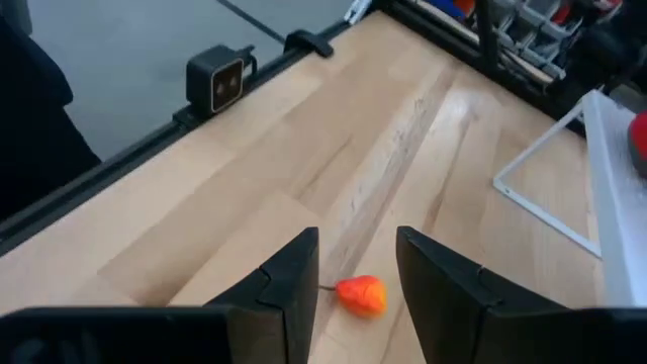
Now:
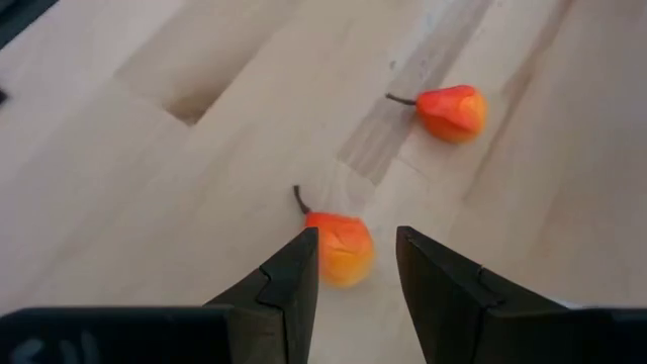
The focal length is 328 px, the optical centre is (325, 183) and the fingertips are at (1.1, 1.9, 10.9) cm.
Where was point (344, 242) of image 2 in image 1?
out of view
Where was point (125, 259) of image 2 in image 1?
out of view
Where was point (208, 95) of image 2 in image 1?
[173, 286]
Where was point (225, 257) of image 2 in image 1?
out of view
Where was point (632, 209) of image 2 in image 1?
out of view
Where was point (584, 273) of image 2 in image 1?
out of view
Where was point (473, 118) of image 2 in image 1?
[377, 301]
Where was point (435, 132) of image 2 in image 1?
[352, 311]
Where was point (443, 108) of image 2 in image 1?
[354, 294]
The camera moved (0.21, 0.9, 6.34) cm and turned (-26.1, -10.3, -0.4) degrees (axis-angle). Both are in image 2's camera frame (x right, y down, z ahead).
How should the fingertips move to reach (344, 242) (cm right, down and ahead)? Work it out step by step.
Match in image 1: out of view, so can't triangulate
Estimated depth ≈ 14.2 cm
Right of the camera = (x - centre x) × depth / focal length = (344 - 325) × 14.2 / 328 = 0.8 cm
Down from the camera = (y - centre y) × depth / focal length = (242 - 183) × 14.2 / 328 = 2.6 cm
From the fingertips = (right, down, depth) - fingertips = (0.8, 2.6, 14.2) - (1.1, 1.9, 10.9) = (-0.3, 0.7, 3.3) cm
Between the fingers? no
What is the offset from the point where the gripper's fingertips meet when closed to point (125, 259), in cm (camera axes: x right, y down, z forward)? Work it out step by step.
Match in image 1: out of view, so can't triangulate
Estimated depth ≈ 14.2 cm
Right of the camera = (x - centre x) × depth / focal length = (125 - 325) × 14.2 / 328 = -8.7 cm
Down from the camera = (y - centre y) × depth / focal length = (259 - 183) × 14.2 / 328 = 3.3 cm
From the fingertips = (right, down, depth) - fingertips = (-8.7, 3.3, 14.2) - (1.1, 1.9, 10.9) = (-9.8, 1.4, 3.3) cm
Between the fingers? no
